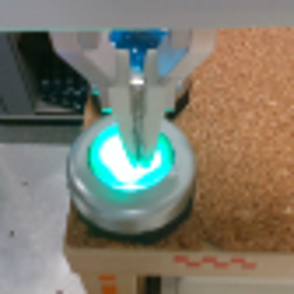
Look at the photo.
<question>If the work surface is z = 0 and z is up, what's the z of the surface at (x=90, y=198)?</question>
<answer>3.3 cm</answer>
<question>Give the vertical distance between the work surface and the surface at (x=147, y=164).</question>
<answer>4.0 cm</answer>
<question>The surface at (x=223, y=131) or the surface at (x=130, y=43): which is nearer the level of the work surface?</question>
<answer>The surface at (x=223, y=131)</answer>
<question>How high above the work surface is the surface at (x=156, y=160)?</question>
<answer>3.9 cm</answer>
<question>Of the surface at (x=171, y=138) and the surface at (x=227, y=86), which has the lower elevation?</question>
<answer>The surface at (x=227, y=86)</answer>
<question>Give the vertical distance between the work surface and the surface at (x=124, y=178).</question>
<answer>3.8 cm</answer>
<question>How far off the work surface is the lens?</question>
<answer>18.9 cm</answer>
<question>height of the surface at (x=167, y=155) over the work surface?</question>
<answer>4.0 cm</answer>
